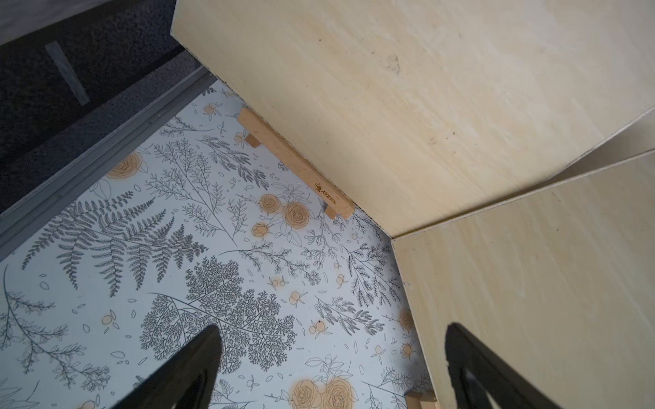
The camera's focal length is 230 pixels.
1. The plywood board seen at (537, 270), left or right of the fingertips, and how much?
right 20.7 centimeters
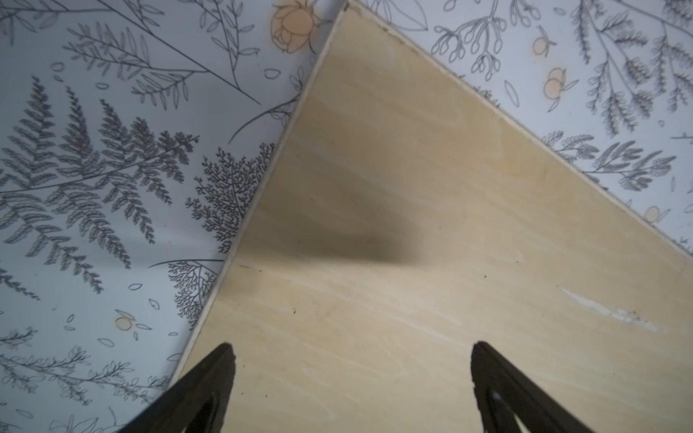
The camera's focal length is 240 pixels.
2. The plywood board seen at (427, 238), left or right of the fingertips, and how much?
right 4.2 centimeters
